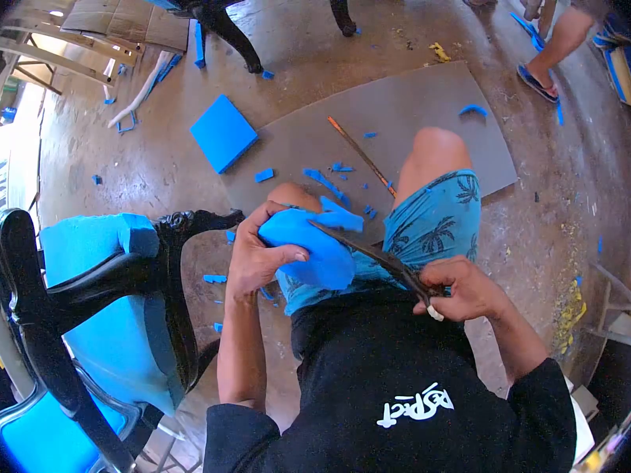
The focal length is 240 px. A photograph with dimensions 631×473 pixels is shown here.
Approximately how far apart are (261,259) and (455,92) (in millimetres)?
783

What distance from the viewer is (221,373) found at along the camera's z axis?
0.315 meters

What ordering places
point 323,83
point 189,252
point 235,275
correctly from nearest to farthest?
point 235,275 < point 323,83 < point 189,252

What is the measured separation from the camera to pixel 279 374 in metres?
0.855

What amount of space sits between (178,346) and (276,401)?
723 millimetres

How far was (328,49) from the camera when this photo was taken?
62.5 cm

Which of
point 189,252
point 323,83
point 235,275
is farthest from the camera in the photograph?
point 189,252

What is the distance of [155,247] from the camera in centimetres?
34.0

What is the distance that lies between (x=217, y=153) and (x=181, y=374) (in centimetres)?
62.3

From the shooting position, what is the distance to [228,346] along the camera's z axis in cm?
31.2

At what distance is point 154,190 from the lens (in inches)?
31.10

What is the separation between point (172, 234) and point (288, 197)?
300mm

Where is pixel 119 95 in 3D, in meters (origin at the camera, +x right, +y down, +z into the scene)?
(-1.001, -0.714, 0.768)

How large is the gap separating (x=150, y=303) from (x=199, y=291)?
0.554 metres

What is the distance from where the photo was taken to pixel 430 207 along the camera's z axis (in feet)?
1.242

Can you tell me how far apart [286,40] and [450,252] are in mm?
825

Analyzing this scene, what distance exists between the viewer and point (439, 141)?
36.0 cm

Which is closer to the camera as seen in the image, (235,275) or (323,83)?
(235,275)

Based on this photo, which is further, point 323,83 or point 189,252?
point 189,252

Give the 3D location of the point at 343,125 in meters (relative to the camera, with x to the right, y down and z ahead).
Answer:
(0.082, -0.323, 0.649)

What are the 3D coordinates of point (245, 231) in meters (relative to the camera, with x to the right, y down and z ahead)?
(-0.084, -0.006, 0.282)

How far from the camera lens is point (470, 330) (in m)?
0.681

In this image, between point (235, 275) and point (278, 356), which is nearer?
point (235, 275)
